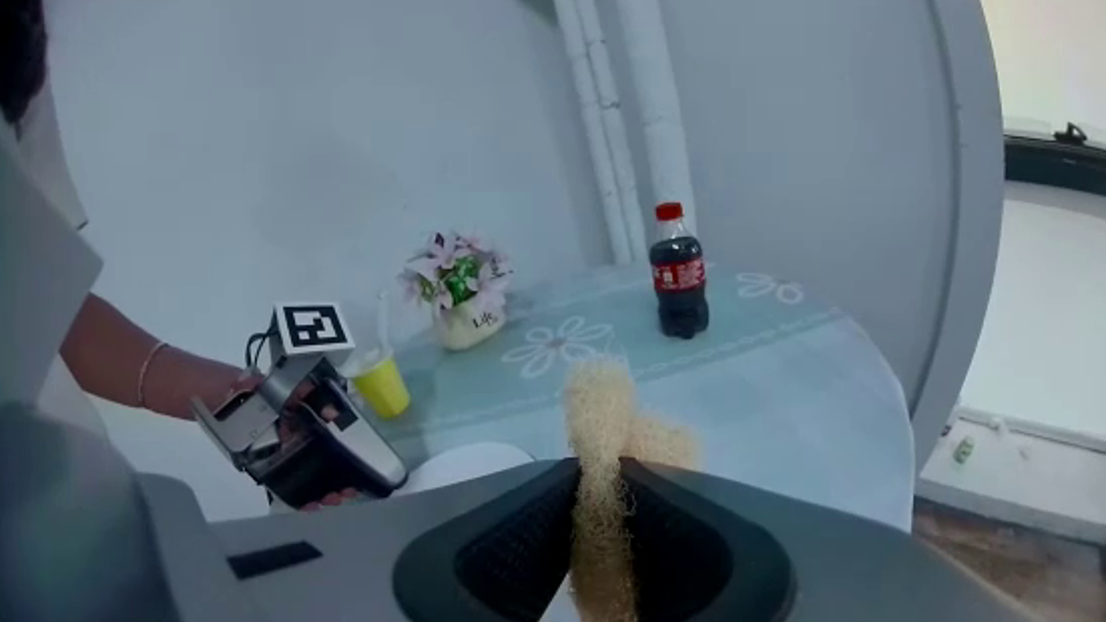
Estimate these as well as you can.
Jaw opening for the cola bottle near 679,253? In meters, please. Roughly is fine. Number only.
0.06

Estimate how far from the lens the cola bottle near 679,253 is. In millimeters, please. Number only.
321

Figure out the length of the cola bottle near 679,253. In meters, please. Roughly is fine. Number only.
0.16

